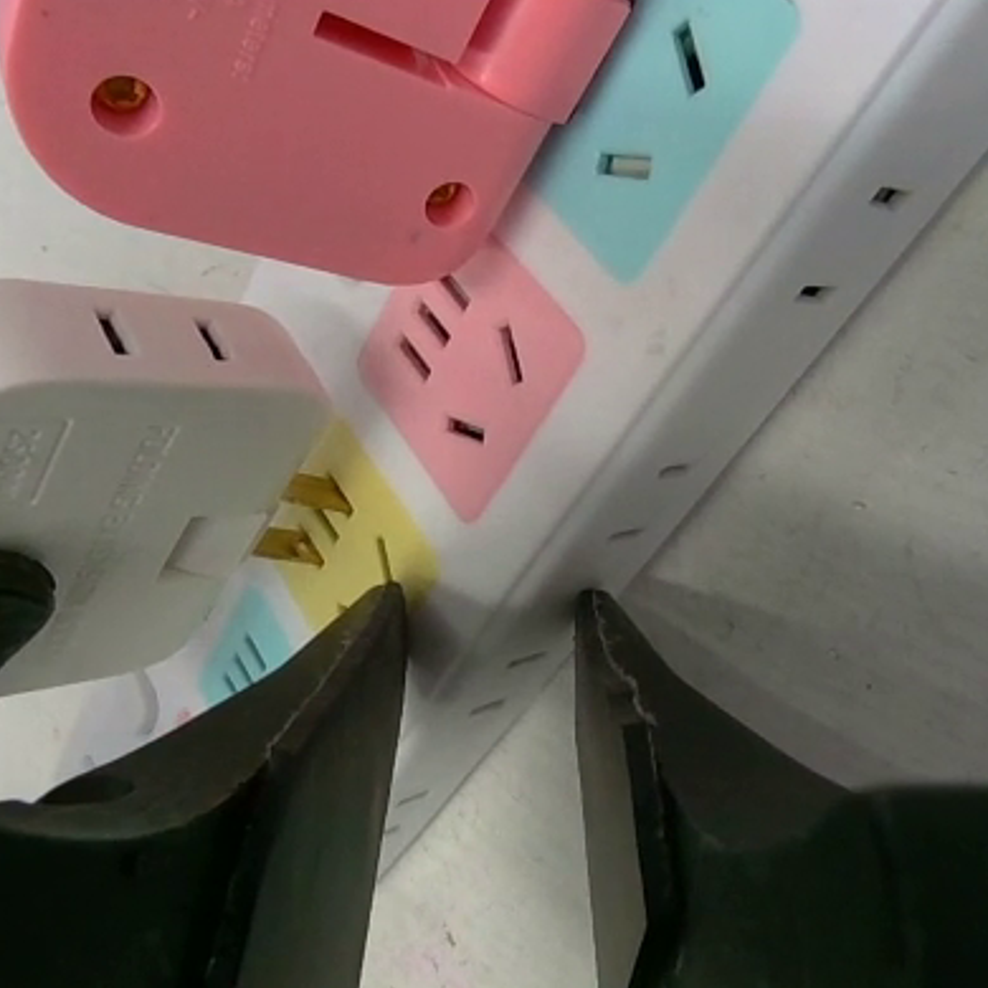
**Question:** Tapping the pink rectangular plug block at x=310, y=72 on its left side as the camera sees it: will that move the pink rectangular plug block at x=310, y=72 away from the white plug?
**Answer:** Yes.

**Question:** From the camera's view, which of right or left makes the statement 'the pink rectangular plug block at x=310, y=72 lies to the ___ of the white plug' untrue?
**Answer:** Left.

